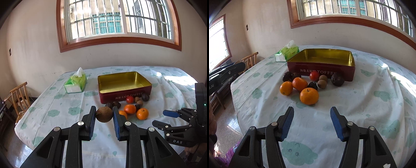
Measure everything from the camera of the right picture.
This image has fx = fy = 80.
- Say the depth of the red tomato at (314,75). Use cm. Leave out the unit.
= 23.1
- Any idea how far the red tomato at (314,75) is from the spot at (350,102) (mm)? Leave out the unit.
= 125
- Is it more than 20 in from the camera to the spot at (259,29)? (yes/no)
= Yes.
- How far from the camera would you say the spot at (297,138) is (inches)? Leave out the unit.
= 4.8
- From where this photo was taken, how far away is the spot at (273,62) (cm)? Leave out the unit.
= 44.1
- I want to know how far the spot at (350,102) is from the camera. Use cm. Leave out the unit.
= 16.8
